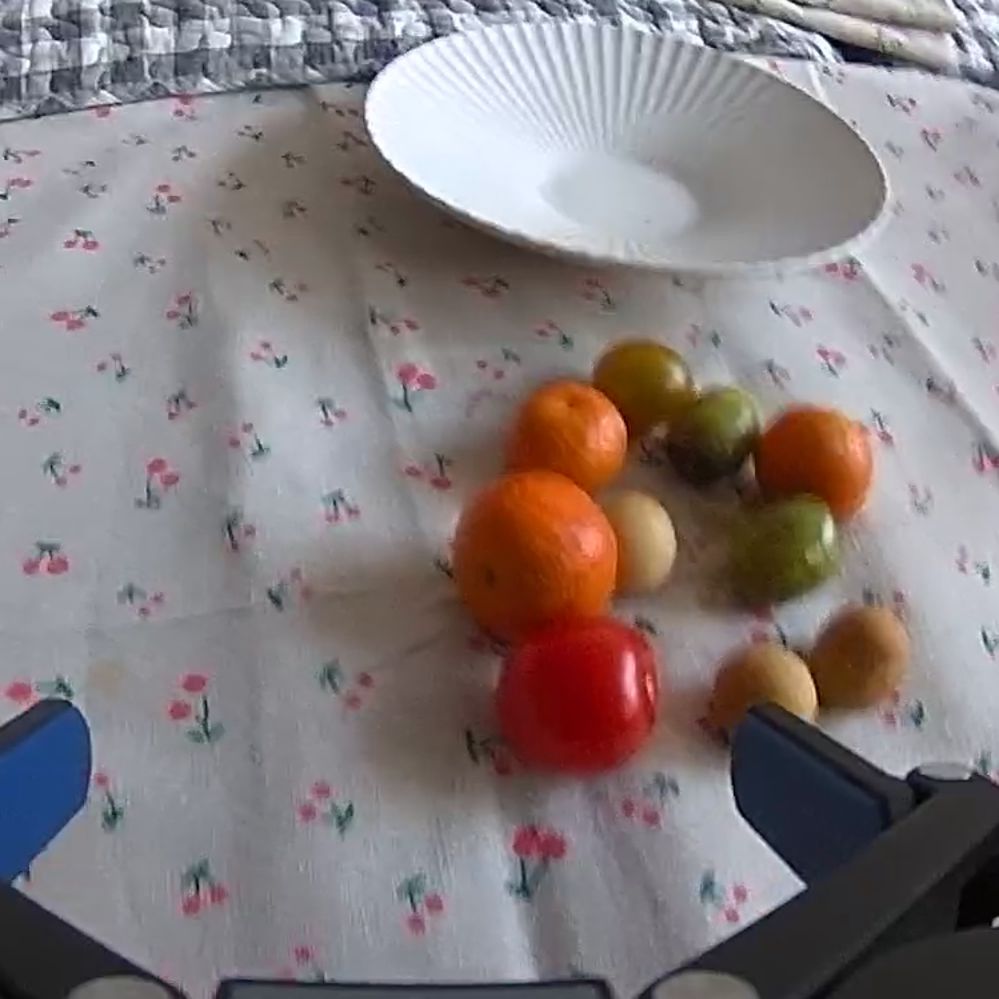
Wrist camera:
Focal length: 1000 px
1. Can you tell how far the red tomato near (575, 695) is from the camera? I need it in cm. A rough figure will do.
I'd estimate 22 centimetres.
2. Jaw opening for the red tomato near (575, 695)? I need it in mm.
38 millimetres, roughly.
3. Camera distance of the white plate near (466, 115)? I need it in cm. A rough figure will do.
The white plate near (466, 115) sits about 41 centimetres away.
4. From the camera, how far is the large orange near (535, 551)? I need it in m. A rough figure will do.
The depth is 0.24 metres.
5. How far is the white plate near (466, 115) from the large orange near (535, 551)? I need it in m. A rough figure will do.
The distance is about 0.25 metres.
